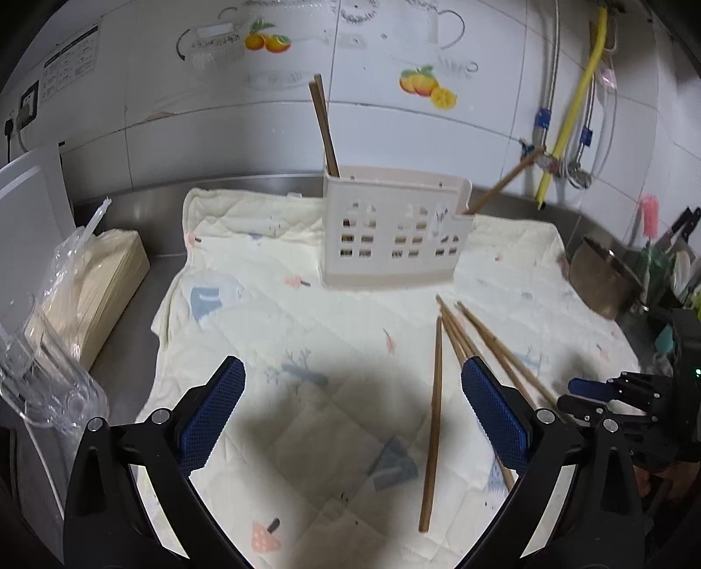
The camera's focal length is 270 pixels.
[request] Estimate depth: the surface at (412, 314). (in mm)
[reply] 320 millimetres
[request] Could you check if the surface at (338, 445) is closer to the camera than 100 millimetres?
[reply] No
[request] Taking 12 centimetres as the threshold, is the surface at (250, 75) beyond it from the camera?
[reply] Yes
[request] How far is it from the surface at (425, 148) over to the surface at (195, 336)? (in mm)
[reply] 418 millimetres
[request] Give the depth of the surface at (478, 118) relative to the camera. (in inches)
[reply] 14.2 inches
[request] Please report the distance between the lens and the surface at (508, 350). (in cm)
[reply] 27.8 centimetres
